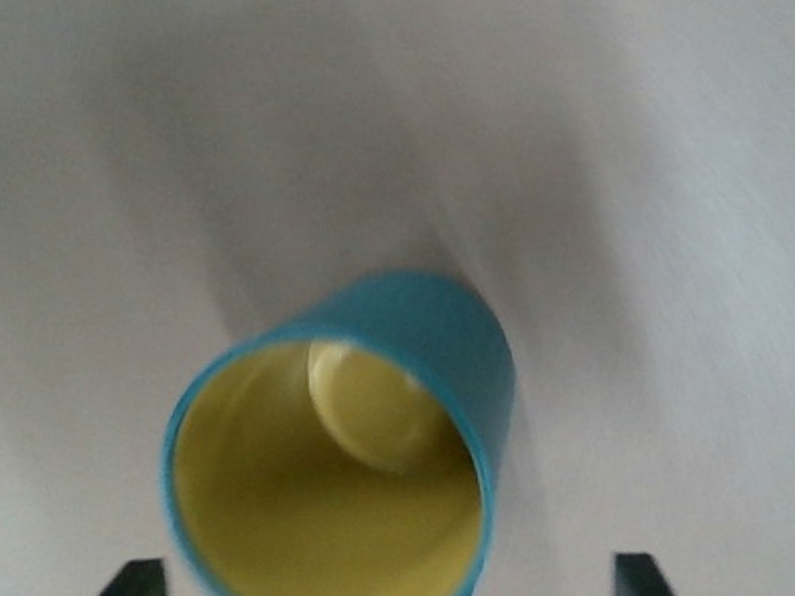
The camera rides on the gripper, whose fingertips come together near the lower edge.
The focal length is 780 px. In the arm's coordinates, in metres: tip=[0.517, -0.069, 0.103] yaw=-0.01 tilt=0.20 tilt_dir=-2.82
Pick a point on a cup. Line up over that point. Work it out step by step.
Cup: pixel (338, 444)
Where the gripper would land: (461, 415)
Gap right in the picture ≈ -0.041 m
Gap up in the picture ≈ -0.009 m
Picture right, in the arm's axes = (cos(yaw), sin(yaw)) = (cos(-0.01), sin(-0.01)) = (1.000, -0.010)
Picture up, in the arm's axes = (-sin(yaw), cos(yaw)) = (0.010, 1.000)
Move = gap right · picture right + gap up · picture up = -0.041 · (1.000, -0.010) + (-0.009) · (0.010, 1.000) = (-0.041, -0.009) m
Target = tip + move = (0.517, -0.069) + (-0.041, -0.009) = (0.476, -0.078) m
Length of the move = √((-0.041)² + (-0.009)²) = 0.042 m
Lined up before moving (within 0.02 m)? 0.042 ≥ 0.02, so no
